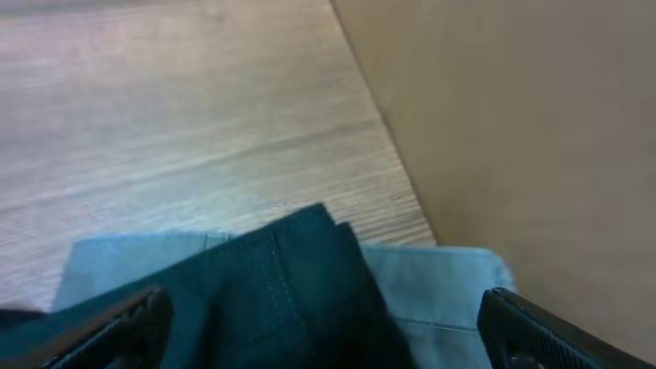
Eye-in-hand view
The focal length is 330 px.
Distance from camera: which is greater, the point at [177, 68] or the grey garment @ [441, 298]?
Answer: the point at [177, 68]
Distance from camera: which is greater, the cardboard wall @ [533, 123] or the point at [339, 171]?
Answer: the point at [339, 171]
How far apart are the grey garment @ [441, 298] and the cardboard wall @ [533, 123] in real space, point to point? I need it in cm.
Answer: around 9.0 centimetres
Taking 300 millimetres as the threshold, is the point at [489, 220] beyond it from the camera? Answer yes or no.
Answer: no
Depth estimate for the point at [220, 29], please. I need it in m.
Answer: around 0.301 metres
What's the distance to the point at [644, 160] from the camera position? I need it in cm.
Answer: around 11.1 centimetres
